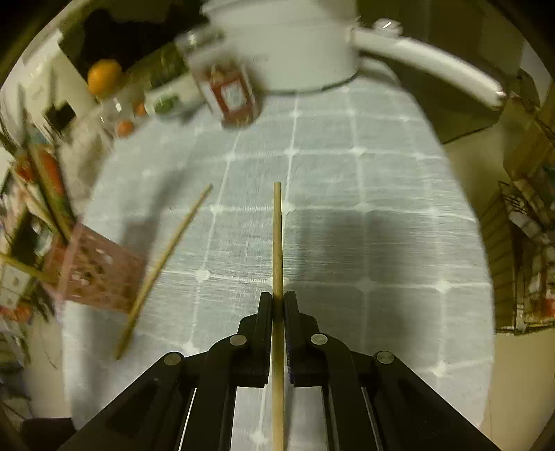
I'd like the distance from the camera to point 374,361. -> 64 mm
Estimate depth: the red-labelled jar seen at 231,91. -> 199 mm
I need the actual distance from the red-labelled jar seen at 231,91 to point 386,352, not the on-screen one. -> 274 mm
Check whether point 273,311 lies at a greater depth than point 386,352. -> Yep
